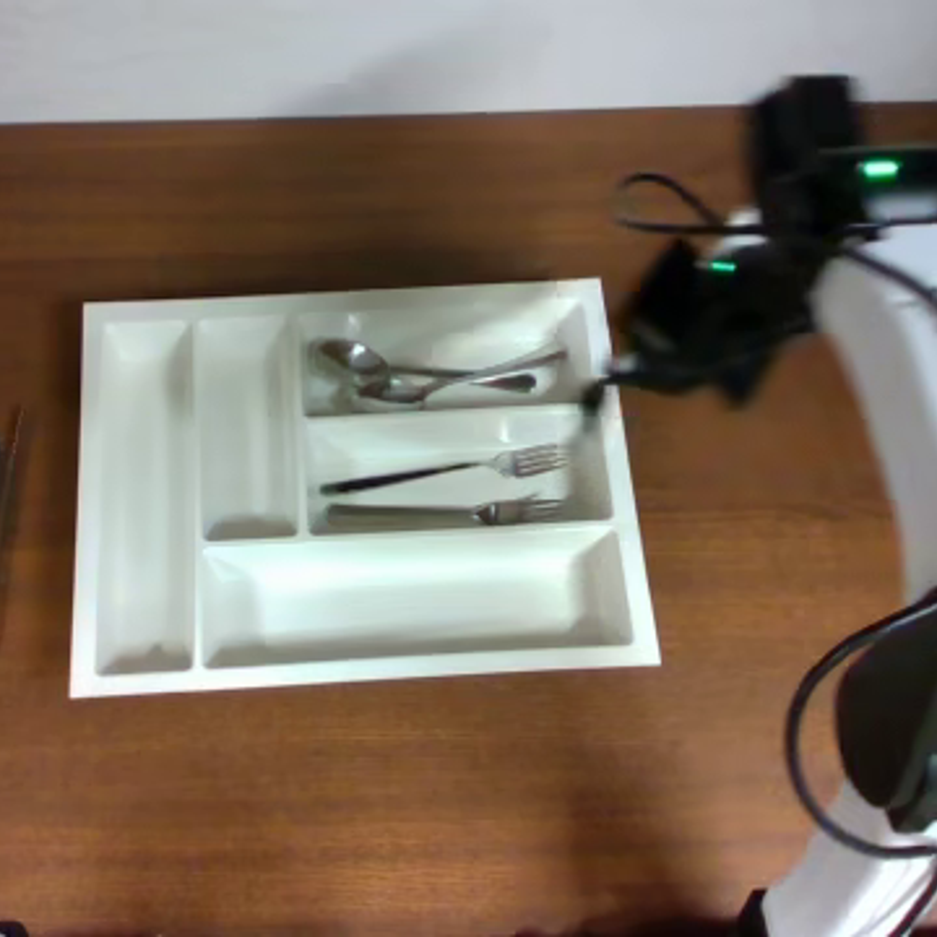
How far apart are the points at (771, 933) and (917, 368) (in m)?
0.351
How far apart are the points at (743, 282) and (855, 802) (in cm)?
29.2
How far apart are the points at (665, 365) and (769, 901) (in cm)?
32.1
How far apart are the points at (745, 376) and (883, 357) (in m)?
0.191
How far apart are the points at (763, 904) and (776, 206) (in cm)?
40.0
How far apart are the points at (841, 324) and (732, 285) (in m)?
0.117
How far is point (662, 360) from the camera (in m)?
0.733
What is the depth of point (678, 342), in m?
0.716
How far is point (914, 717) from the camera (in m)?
0.479
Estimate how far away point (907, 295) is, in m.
0.529
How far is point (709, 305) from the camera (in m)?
0.696
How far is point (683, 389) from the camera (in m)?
0.742
